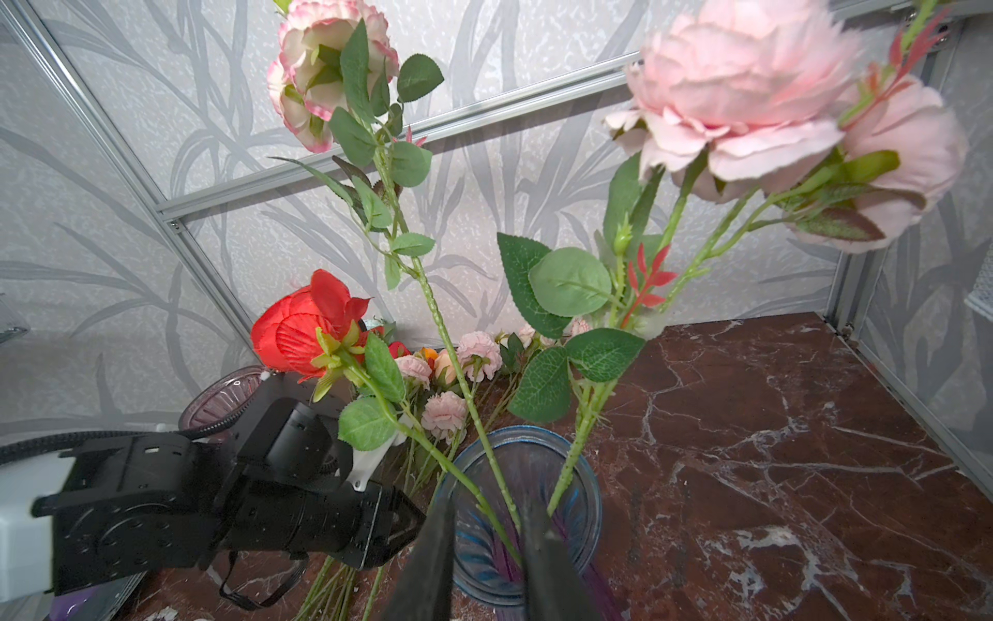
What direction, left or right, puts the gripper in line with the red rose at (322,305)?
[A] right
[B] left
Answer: B
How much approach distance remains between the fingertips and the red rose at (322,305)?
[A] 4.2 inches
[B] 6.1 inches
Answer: B
